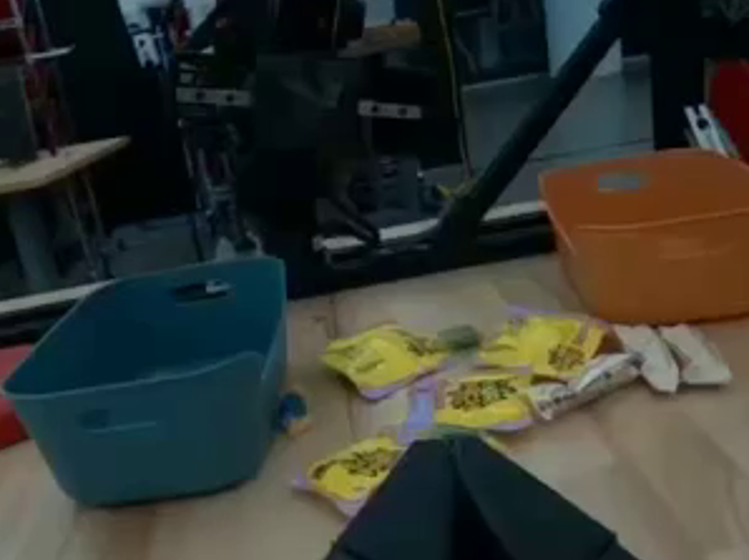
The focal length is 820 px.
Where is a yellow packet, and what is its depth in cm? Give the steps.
Pixel: (549, 342)
Opposite edges: (495, 337), (597, 352)
Size in pixels = √((597 - 495)² + (352 - 337)²) = 103 px
True size ≈ 7.0 cm
Depth = focal length × true size / size in pixels = 820 × 7.0 / 103 = 55.7 cm
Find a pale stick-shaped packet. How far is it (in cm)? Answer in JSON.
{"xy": [705, 370], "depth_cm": 47.1}
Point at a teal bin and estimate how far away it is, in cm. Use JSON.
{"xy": [142, 390], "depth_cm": 41.4}
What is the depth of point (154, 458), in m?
0.434
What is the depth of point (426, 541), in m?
0.074
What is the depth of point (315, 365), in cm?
59.6
